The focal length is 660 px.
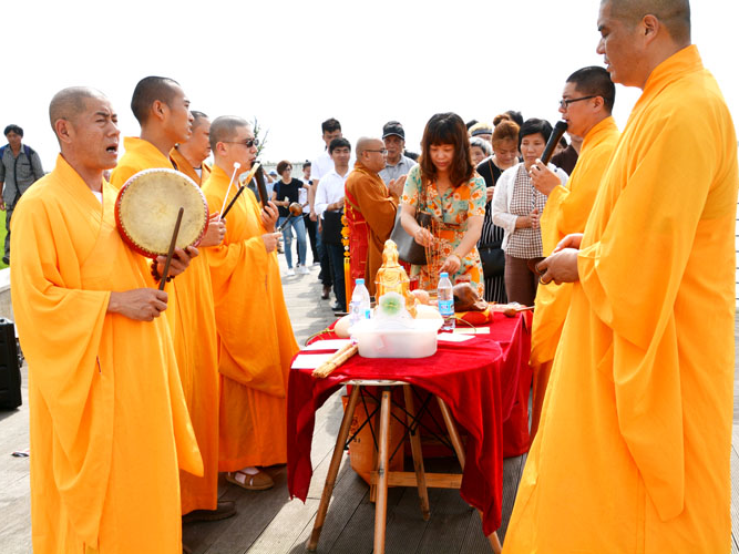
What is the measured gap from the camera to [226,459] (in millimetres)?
3981

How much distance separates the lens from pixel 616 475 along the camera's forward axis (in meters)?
2.08

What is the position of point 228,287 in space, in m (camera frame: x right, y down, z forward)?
(-0.84, 0.06, 3.93)

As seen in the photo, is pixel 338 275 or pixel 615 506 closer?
pixel 615 506

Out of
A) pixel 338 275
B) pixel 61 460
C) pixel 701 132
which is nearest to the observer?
pixel 701 132

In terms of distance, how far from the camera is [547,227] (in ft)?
11.4

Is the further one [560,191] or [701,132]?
[560,191]

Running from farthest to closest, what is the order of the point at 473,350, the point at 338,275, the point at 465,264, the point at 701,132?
1. the point at 338,275
2. the point at 465,264
3. the point at 473,350
4. the point at 701,132

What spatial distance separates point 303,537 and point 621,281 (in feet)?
6.98

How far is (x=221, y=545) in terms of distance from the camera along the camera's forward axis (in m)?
3.25

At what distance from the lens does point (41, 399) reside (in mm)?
2407

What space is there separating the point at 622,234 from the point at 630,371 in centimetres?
41

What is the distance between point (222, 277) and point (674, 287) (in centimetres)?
263

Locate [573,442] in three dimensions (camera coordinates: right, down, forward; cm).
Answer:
(66, 54, 217)

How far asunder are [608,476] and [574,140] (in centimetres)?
364

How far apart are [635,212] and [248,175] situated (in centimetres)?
255

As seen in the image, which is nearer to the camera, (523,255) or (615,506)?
(615,506)

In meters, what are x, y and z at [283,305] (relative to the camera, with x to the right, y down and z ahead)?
(-0.55, 0.18, 4.19)

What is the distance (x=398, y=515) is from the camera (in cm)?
349

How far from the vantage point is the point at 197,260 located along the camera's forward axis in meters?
3.56

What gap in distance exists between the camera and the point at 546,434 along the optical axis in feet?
7.50

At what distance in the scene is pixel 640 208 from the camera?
192 centimetres

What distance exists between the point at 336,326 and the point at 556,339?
1.22 metres
